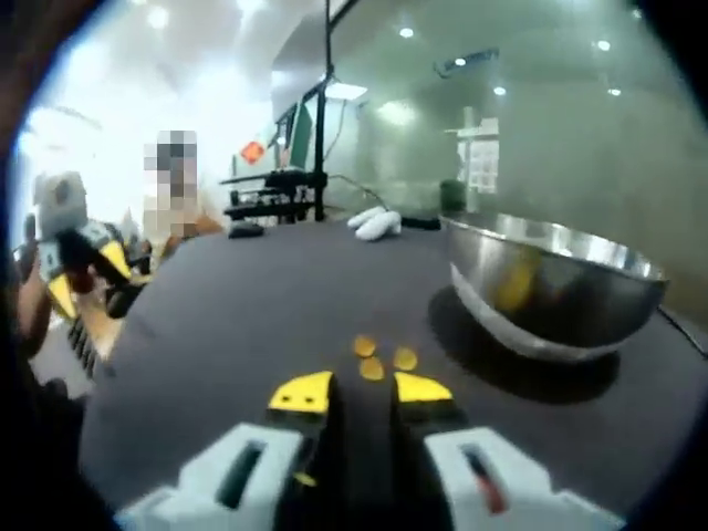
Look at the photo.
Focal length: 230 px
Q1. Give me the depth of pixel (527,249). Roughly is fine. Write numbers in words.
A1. three inches

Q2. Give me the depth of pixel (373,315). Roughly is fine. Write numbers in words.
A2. eight inches

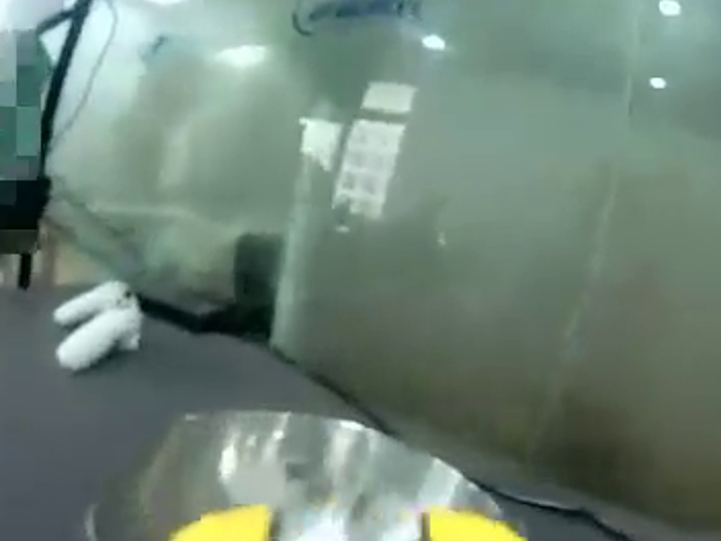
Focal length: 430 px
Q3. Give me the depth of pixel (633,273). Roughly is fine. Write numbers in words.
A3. sixteen inches

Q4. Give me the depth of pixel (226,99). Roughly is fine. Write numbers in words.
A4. twenty-nine inches

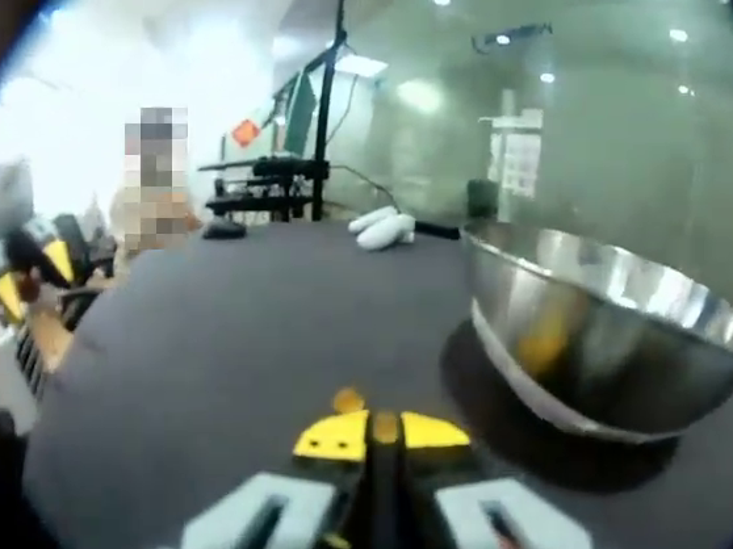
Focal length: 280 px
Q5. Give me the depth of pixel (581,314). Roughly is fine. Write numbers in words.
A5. two inches

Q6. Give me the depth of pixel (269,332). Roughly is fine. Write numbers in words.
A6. eight inches

